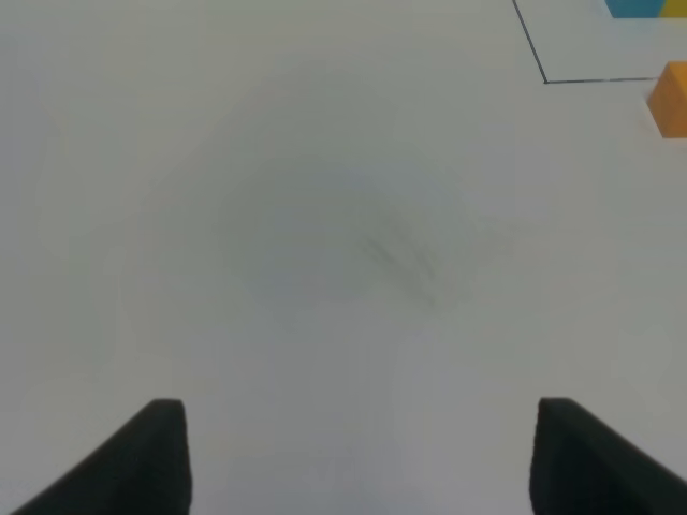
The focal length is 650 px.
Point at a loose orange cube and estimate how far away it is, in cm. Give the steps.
Pixel: (670, 99)
Edge pixels: (667, 64), (667, 137)
Apparent size = 137 - 64 = 73 px
Physical size ~ 5.4 cm
Depth = focal length * physical size / apparent size = 650 * 5.4 / 73 = 48.1 cm
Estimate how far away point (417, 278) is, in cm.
41.7
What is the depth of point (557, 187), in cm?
46.2
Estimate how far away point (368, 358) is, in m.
0.384
